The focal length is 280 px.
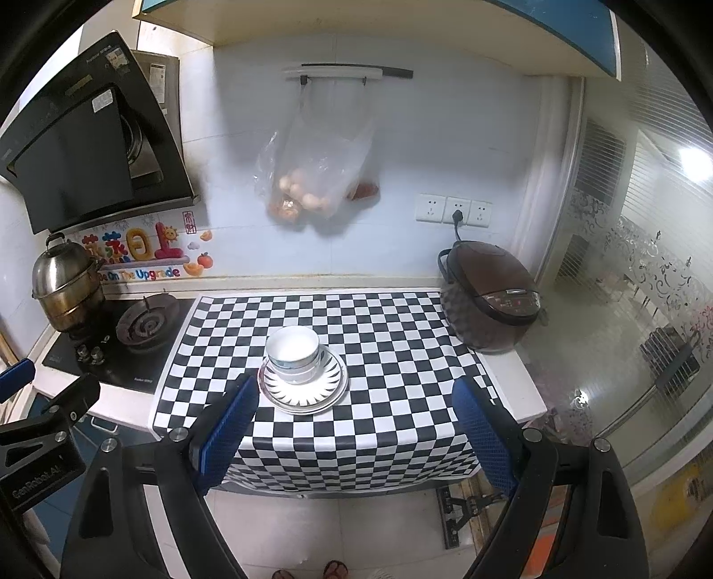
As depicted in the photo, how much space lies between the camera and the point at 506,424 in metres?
0.079

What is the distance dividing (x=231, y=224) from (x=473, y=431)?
32.98 inches

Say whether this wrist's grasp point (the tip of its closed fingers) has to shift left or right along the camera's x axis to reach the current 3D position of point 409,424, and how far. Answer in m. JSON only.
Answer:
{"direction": "right", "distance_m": 0.111}

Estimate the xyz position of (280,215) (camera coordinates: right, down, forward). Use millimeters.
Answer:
(-208, -238, 708)

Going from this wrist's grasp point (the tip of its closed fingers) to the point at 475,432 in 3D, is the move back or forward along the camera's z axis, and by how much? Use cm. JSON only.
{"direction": "back", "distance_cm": 3.7}

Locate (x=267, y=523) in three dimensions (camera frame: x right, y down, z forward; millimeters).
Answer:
(-374, 935, 825)

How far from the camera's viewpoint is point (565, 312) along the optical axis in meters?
0.662

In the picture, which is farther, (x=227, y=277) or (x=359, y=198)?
(x=227, y=277)

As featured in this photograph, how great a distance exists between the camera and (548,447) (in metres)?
0.063

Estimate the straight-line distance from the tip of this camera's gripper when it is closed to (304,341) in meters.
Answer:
0.441

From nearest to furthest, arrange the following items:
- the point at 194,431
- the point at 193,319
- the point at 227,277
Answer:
the point at 194,431 < the point at 193,319 < the point at 227,277

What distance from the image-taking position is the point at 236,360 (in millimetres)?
646

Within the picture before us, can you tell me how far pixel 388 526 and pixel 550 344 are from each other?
0.960 metres

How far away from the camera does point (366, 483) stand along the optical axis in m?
0.638

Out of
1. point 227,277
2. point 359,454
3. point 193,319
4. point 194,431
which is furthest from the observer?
point 227,277

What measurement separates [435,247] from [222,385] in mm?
753

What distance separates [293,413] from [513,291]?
22.98 inches

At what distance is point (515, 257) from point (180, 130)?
42.61 inches

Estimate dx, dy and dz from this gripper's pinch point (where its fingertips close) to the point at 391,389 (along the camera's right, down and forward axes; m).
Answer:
(0.081, 0.167, 0.478)

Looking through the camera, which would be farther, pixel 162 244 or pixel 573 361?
pixel 162 244

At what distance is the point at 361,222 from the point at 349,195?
0.411 feet

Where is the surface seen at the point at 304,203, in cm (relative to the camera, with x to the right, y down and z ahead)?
(-13.4, -25.2, 66.4)

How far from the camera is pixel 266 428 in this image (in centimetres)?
50.5

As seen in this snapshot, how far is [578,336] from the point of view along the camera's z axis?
60.6 cm

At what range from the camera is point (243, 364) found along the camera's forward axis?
637 mm

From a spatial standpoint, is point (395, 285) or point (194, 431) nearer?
point (194, 431)

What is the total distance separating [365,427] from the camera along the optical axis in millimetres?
526
